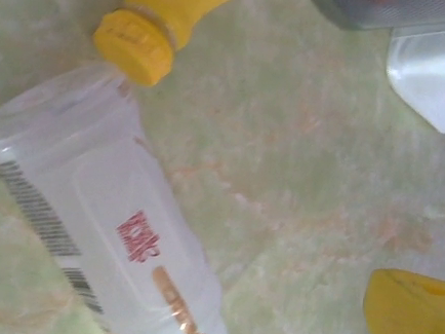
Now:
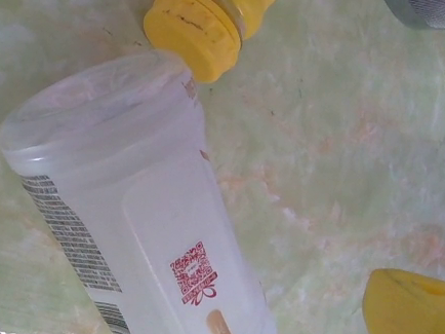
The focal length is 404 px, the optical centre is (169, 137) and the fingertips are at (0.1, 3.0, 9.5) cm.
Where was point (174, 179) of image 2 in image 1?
[115, 161]
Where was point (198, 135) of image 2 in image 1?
[133, 125]
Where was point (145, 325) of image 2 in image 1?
[102, 282]
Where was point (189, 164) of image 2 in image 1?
[125, 148]
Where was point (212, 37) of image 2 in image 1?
[146, 49]
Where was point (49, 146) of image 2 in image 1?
[13, 138]
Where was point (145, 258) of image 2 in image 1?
[94, 223]
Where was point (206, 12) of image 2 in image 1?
[140, 29]
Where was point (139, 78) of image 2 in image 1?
[83, 83]
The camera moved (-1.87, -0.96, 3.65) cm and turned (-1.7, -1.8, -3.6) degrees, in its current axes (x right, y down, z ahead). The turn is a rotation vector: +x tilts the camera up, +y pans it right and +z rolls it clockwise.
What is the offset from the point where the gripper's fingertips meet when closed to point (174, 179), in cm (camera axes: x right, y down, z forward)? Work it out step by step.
Match in image 1: (115, 161)
Lens distortion: small
Corrected for the turn = (115, 161) rotated by (1.7, 1.8, 3.6) degrees = (127, 146)
Parallax in x = 127 − 174 = -47 px
Pixels from centre = 127 − 169 = -42 px
Depth = (focal length × move right − pixels from centre × move ahead) / parallax = (404 × (-1.87) − (-42) × 3.65) / (-47) = (-755.48 − (-153.3)) / (-47) = -602.18 / (-47) = 12.8 cm
Right of the camera = (x − centre x) × depth / focal length = (174 − 169) × 12.8 / 404 = 0.2 cm
Down from the camera = (y − centre y) × depth / focal length = (179 − 137) × 12.8 / 404 = 1.3 cm
Offset = (right, down, depth) − fingertips = (0.2, 1.3, 12.8) − (0.1, 3.0, 9.5) = (0.1, -1.7, 3.3) cm
Between the fingers? no
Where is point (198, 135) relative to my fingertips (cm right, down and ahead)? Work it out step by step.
Match in image 1: (133, 125)
Lens distortion: small
Corrected for the turn = (133, 125) rotated by (1.7, 1.8, 3.6) degrees = (147, 111)
Parallax in x = 147 − 198 = -51 px
Pixels from centre = 147 − 169 = -22 px
Depth = (focal length × move right − pixels from centre × move ahead) / parallax = (404 × (-1.87) − (-22) × 3.65) / (-51) = (-755.48 − (-80.3)) / (-51) = -675.18 / (-51) = 13.2 cm
Right of the camera = (x − centre x) × depth / focal length = (198 − 169) × 13.2 / 404 = 0.9 cm
Down from the camera = (y − centre y) × depth / focal length = (135 − 137) × 13.2 / 404 = -0.1 cm
Offset = (right, down, depth) − fingertips = (0.9, -0.1, 13.2) − (0.1, 3.0, 9.5) = (0.8, -3.1, 3.7) cm
Between the fingers? no
